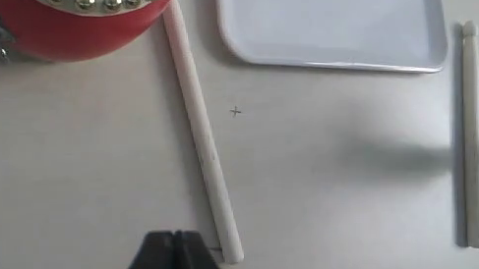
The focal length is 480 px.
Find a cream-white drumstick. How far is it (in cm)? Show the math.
Location: (473, 159)
Edge pixels: (469, 22), (475, 246)
Size in the image = sqrt((475 - 469)^2 + (246 - 22)^2) = 224 px
True size: about 22.7 cm
Distance = focal length * true size / size in the image = 480 * 22.7 / 224 = 48.6 cm
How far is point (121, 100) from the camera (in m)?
0.338
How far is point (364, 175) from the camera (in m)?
0.423
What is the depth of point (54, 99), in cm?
31.8
